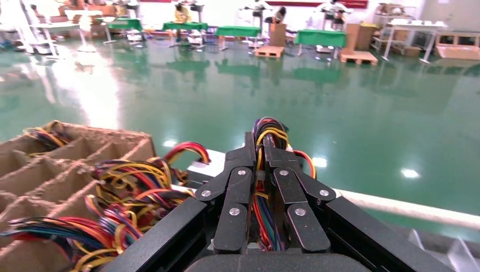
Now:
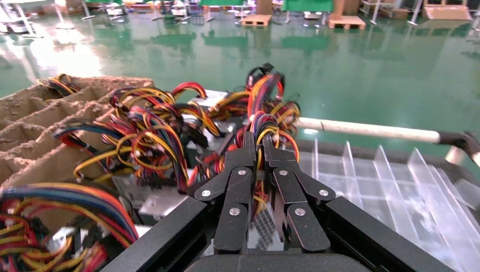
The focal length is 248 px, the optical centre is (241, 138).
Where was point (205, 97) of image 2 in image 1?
[208, 161]
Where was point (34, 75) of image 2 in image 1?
[52, 95]
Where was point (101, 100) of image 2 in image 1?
[90, 157]
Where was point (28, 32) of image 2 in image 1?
[51, 54]
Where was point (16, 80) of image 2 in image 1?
[31, 99]
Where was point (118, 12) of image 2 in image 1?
[137, 38]
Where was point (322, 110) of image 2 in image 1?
[332, 145]
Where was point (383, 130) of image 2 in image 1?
[413, 209]
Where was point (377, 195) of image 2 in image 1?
out of view
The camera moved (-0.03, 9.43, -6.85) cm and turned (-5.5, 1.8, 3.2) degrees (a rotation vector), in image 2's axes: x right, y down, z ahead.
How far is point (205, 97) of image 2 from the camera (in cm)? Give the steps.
In image 1: (208, 161)
Lens distortion: small
Corrected for the turn = (208, 161) rotated by (5.5, -1.8, -3.2) degrees = (201, 139)
Shift in y = 139 - 97 = 42 px
Pixels from centre = 139 - 138 = 1 px
Depth = (focal length * move down - pixels from centre * move ahead) / shift = (248 * 9.43 - 1 * (-6.85)) / 42 = (2338.64 - (-6.85)) / 42 = 2345.49 / 42 = 55.8 cm
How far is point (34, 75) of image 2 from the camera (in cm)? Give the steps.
In image 1: (52, 95)
Lens distortion: small
Corrected for the turn = (52, 95) rotated by (5.5, -1.8, -3.2) degrees = (33, 80)
Shift in y = 80 - 75 = 5 px, too small to triangulate
Depth by eye: about 334.9 cm
